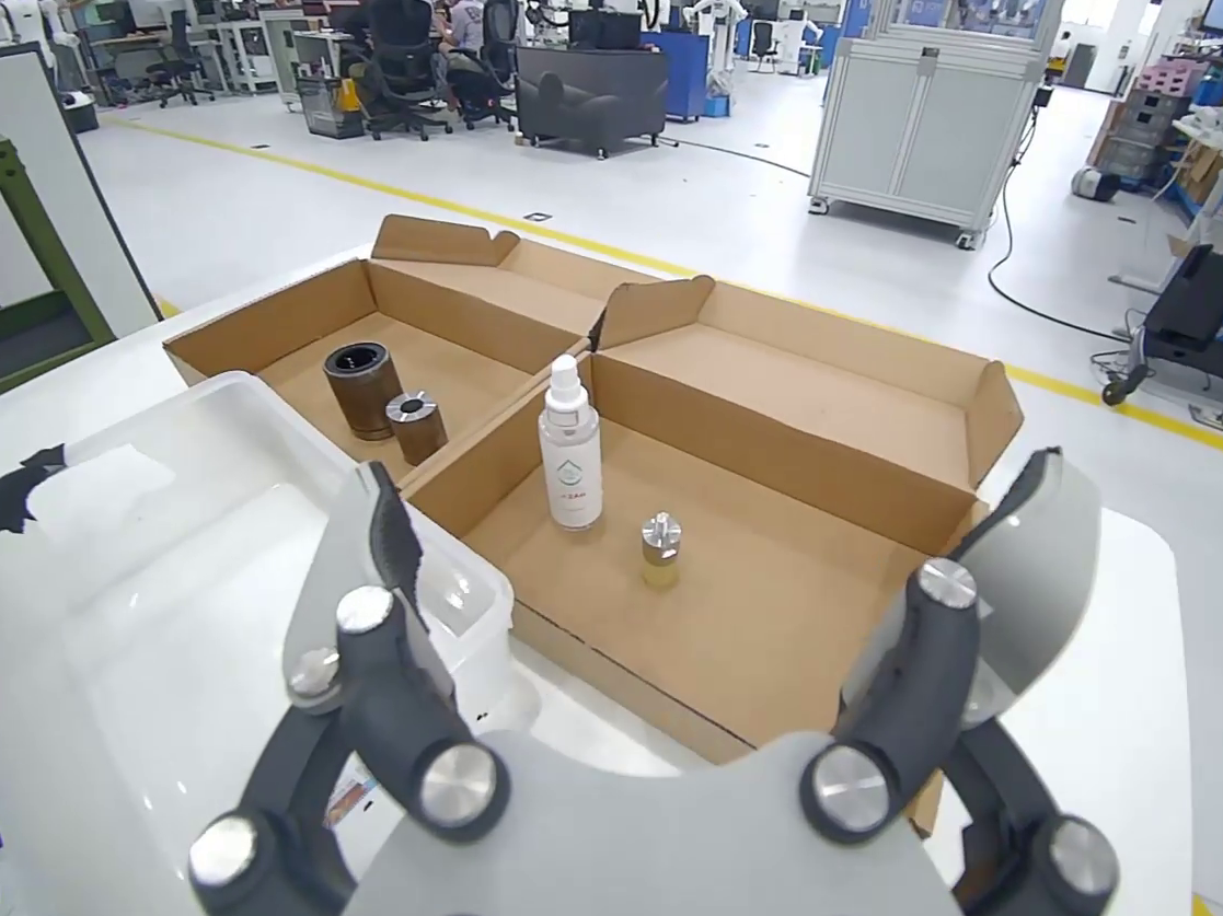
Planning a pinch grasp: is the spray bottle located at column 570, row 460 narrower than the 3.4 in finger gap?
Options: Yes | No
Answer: Yes
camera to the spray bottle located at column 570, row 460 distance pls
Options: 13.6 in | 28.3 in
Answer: 13.6 in
